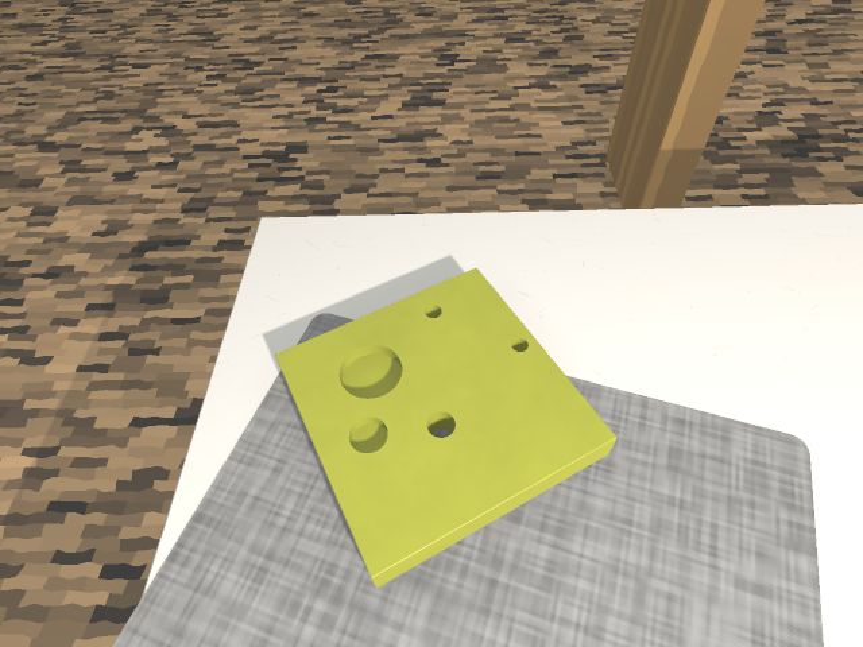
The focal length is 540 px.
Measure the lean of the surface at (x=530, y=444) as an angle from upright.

90°.

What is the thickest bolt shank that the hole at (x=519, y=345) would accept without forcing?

13 mm.

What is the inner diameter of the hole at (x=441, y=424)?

20 mm.

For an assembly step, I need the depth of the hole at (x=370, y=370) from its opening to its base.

12 mm.

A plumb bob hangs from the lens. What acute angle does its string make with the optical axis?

38°.

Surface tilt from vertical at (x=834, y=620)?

90°.

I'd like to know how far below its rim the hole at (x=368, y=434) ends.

10 mm.

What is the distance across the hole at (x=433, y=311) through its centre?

14 mm.

